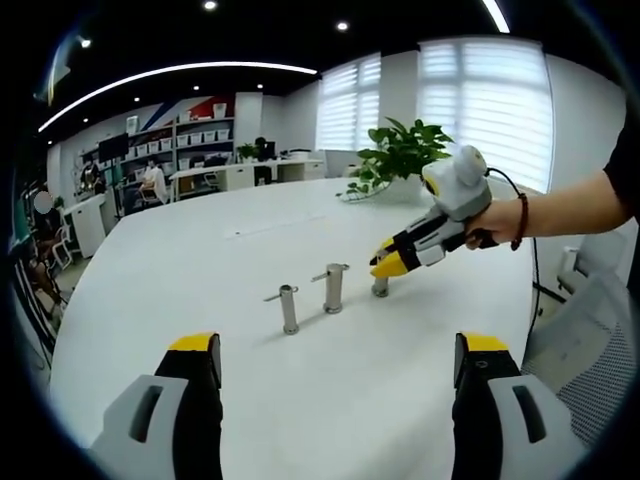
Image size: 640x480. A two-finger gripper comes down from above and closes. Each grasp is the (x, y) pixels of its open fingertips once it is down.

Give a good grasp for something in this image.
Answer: [[299, 285], [358, 285]]

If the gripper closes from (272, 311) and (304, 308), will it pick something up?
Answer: Yes

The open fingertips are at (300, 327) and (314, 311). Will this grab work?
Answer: No

